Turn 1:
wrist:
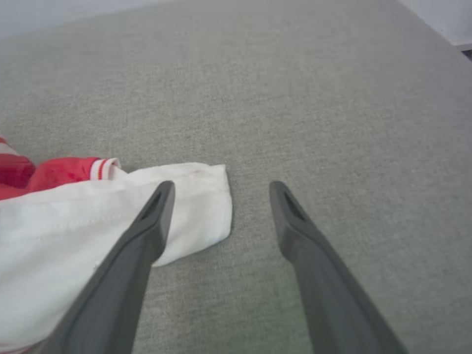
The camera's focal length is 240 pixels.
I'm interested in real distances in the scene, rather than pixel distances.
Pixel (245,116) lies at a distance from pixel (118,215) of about 11.2 centimetres.
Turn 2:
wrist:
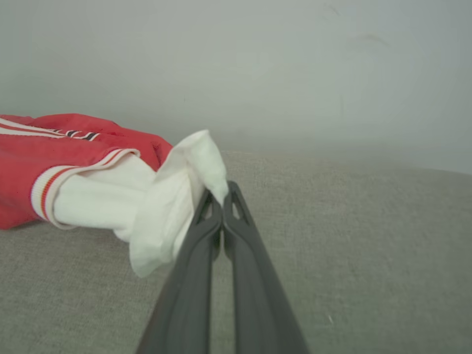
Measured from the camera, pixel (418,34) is 27.7 centimetres away.
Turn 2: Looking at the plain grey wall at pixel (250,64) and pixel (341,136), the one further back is pixel (341,136).
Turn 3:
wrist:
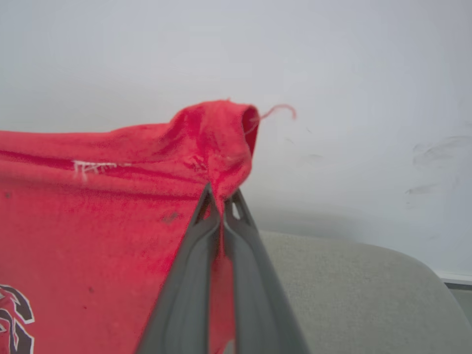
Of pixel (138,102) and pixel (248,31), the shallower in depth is pixel (248,31).
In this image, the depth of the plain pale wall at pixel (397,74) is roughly 33.0 centimetres.
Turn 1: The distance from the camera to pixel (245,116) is 18.0 centimetres.
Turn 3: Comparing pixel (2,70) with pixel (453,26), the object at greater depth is pixel (2,70).
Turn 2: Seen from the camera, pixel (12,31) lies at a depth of 28.3 centimetres.
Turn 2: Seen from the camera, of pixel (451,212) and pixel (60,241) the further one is pixel (451,212).
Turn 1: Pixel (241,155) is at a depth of 16.3 centimetres.
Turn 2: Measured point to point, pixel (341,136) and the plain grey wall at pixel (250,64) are 19.1 centimetres apart.
